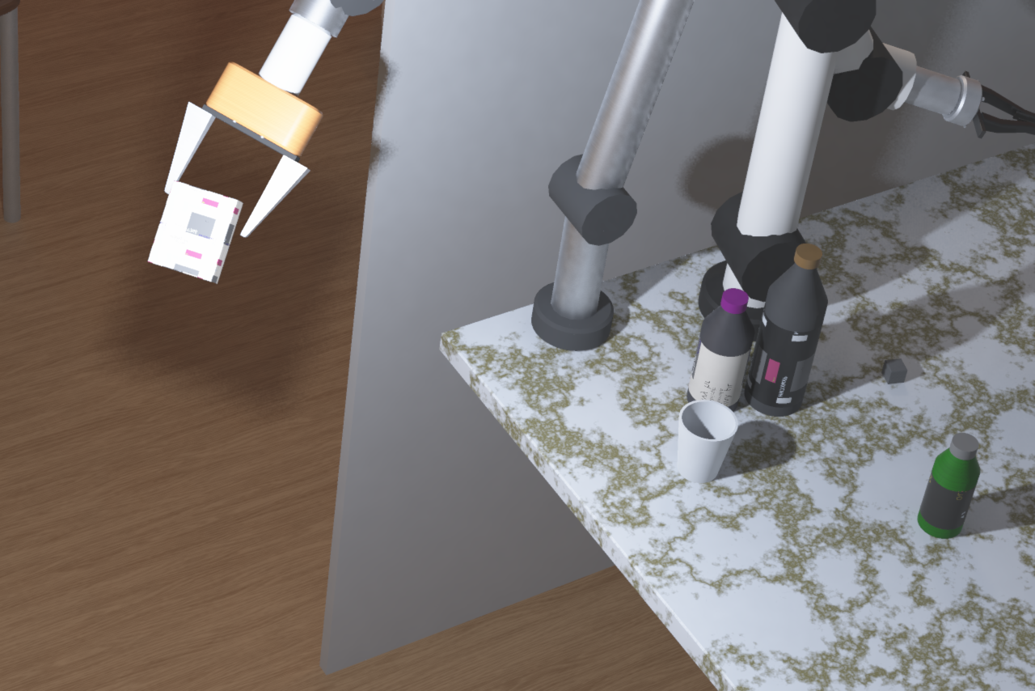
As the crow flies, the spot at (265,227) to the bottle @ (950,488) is 1.83m.
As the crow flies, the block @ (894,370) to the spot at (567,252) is 0.42m.
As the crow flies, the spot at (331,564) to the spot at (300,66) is 1.06m.
